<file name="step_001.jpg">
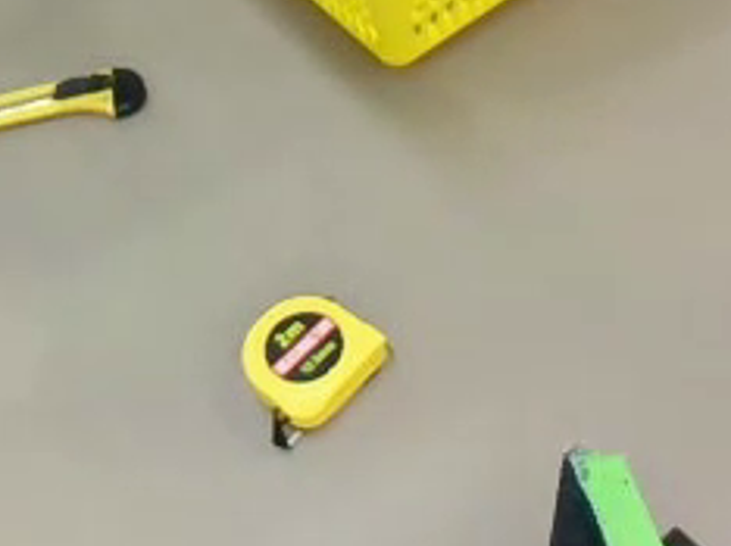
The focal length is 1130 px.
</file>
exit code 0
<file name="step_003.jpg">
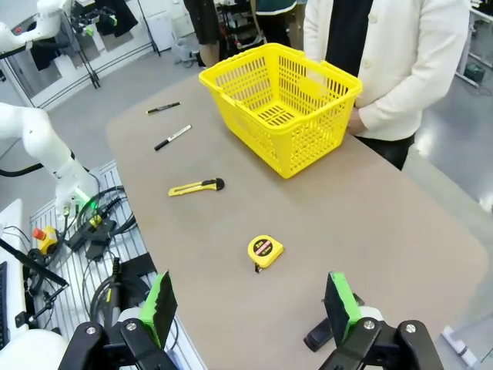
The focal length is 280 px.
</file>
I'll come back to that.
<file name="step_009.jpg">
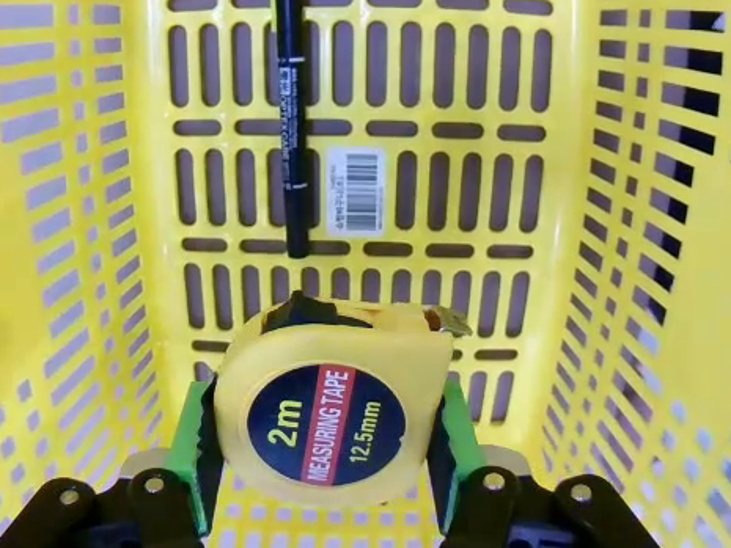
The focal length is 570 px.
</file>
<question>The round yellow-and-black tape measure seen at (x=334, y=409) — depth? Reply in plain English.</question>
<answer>Depth: 0.123 m.</answer>
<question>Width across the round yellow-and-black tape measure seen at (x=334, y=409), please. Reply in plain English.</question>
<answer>0.049 m wide.</answer>
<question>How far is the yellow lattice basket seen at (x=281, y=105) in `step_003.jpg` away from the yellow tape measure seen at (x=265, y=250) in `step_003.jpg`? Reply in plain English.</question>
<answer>About 0.489 m apart.</answer>
